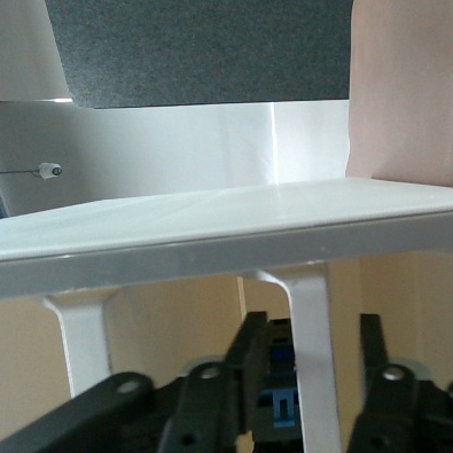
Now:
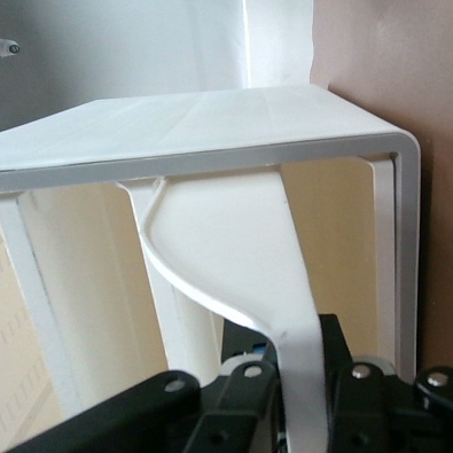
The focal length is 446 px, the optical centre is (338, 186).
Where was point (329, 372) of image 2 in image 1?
on the gripper
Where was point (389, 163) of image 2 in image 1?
out of view
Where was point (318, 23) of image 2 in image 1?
[355, 112]
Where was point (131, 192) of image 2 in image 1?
[62, 317]
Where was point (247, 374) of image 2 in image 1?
on the gripper
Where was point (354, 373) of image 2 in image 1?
on the gripper
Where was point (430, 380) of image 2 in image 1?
on the gripper
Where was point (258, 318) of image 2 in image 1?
out of view
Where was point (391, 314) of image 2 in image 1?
out of view
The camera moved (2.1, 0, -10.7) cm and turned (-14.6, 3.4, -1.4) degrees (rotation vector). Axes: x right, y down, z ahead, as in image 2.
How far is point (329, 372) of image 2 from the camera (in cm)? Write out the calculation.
Match in image 1: it moves with the camera, so can't triangulate
Estimated depth: about 12.2 cm
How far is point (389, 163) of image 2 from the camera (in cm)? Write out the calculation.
Match in image 1: out of view, so can't triangulate
Estimated depth: about 25.8 cm
